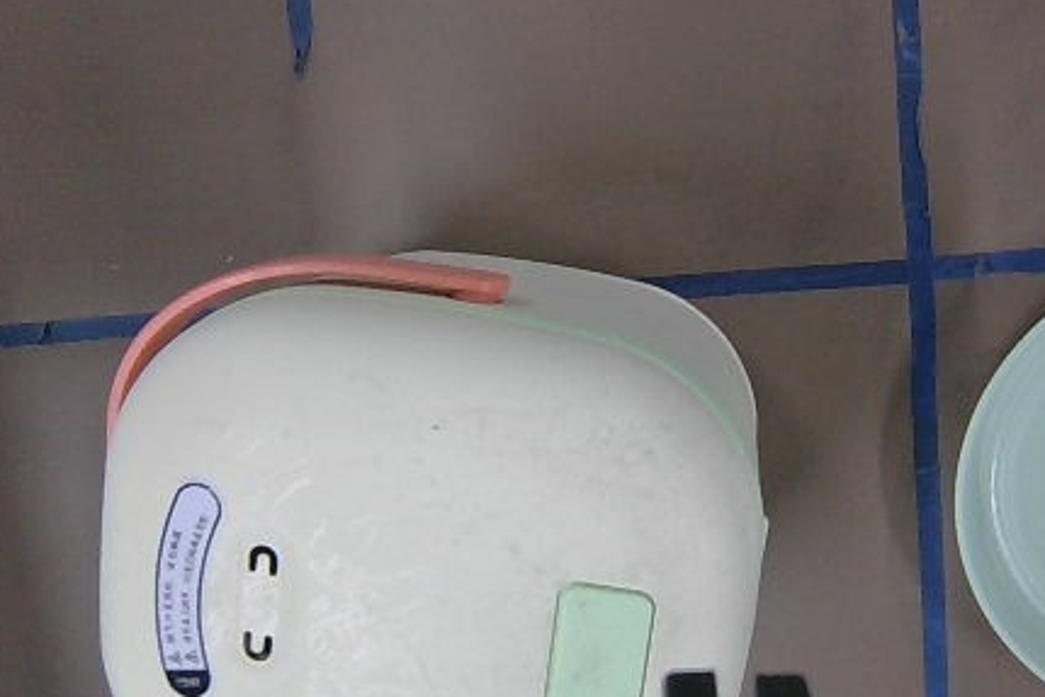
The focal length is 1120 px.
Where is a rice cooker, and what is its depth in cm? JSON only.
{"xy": [426, 533], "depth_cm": 29.7}
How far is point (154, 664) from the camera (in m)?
0.313
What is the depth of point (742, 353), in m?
0.467
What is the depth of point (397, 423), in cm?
29.5
